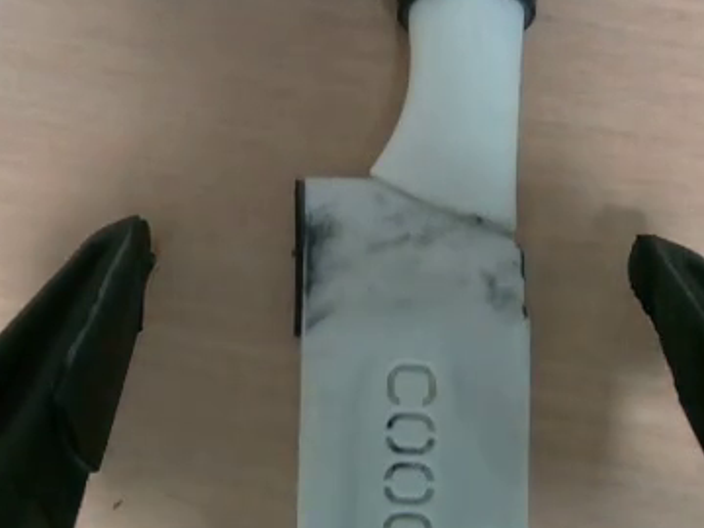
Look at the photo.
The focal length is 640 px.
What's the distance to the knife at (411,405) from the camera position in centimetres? About 12.9 centimeters.
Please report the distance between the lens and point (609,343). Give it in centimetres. About 15.0 centimeters.
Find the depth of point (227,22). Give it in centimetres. About 15.6 centimeters.
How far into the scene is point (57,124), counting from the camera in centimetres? About 14.9 centimeters.
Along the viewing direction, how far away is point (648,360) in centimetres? About 15.0 centimeters.
